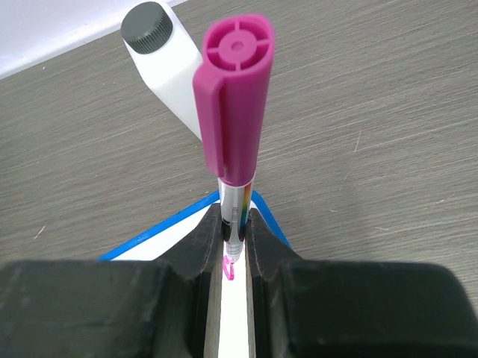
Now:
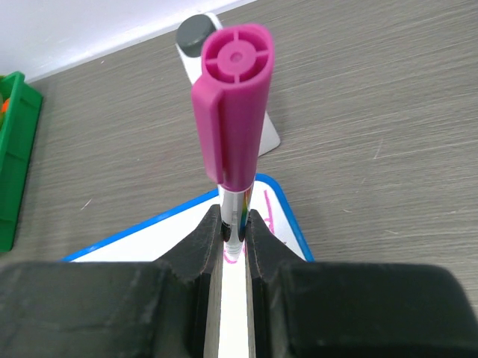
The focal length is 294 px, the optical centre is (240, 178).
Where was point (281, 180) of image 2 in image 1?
[258, 183]
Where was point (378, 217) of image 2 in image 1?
[366, 214]
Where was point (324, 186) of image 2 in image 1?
[305, 185]
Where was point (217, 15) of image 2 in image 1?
[170, 8]
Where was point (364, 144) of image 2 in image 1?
[342, 137]
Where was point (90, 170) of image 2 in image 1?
[41, 192]
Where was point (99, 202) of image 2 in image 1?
[55, 228]
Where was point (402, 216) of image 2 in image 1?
[391, 210]
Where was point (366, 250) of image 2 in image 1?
[357, 251]
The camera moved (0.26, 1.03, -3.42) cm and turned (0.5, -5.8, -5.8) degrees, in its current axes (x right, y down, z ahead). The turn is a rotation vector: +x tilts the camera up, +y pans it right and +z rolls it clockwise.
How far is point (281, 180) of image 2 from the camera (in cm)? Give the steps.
Same point in image 1: (258, 183)
Lens distortion: small
Without the rotation = (258, 183) rotated by (-0.5, 5.8, 5.8) degrees = (287, 189)
Disparity in y = 189 − 180 = 9 px, too small to triangulate
Depth ≈ 36.1 cm
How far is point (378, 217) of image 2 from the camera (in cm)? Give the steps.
Same point in image 1: (366, 214)
Lens distortion: small
Without the rotation = (366, 214) rotated by (-0.5, 5.8, 5.8) degrees = (398, 233)
Disparity in x = 398 − 378 = 20 px
Pixels from centre = 398 − 240 = 158 px
Depth = (focal length × move right − pixels from centre × move ahead) ÷ disparity = (294 × 0.26 − 158 × (-3.42)) ÷ 20 = (76.44 − (-540.36)) ÷ 20 = 616.8 ÷ 20 = 30.8 cm
